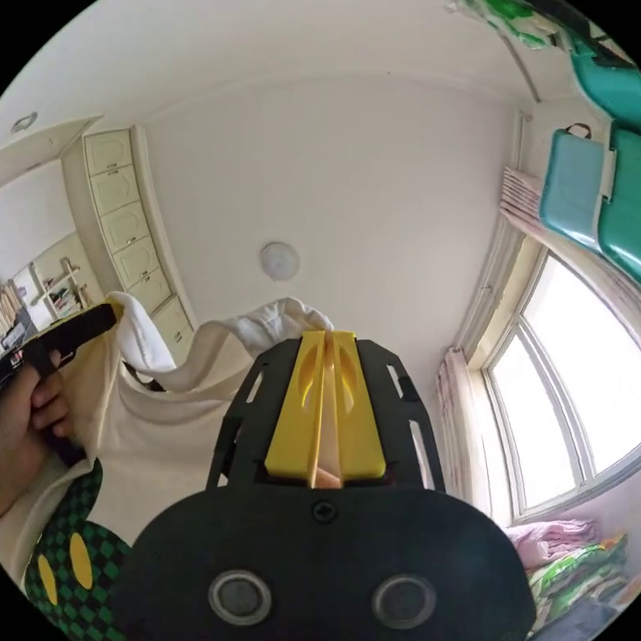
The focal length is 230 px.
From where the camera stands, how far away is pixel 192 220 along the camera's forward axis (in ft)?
9.034

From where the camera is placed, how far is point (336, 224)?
172.8cm

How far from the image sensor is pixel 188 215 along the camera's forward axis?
270.9 cm

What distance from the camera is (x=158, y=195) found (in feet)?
8.465

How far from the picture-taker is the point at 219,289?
3367mm

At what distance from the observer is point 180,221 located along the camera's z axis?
2.790 m

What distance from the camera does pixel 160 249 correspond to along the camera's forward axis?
296.9 centimetres

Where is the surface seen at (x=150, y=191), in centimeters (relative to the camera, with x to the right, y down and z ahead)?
(-244.9, -189.0, 248.7)

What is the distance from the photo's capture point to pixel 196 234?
287.5 centimetres

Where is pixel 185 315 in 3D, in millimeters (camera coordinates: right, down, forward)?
(-2394, -115, 3687)

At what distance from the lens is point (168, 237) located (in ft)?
9.721

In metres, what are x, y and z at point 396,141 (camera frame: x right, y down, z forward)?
(0.491, -1.197, 1.212)
